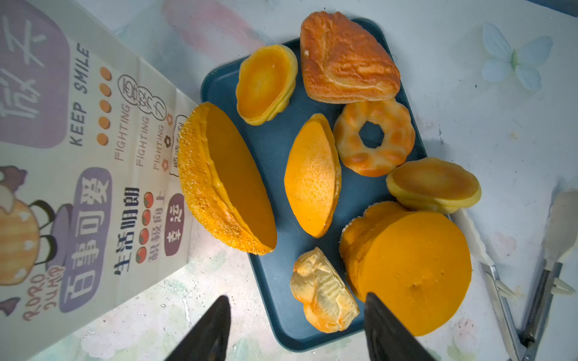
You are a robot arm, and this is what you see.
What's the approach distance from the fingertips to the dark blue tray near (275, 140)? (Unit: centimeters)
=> 22.5 cm
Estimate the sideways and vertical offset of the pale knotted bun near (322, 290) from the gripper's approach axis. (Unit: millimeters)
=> right 30 mm; down 87 mm
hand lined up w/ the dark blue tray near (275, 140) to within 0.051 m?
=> yes
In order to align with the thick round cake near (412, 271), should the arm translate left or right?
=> right
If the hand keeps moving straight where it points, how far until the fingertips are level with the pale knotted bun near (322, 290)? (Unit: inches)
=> 3.0 in
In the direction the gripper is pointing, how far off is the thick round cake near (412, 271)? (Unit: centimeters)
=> 8.0 cm
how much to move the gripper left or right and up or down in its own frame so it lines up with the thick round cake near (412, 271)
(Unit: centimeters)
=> right 11.7 cm; down 6.8 cm
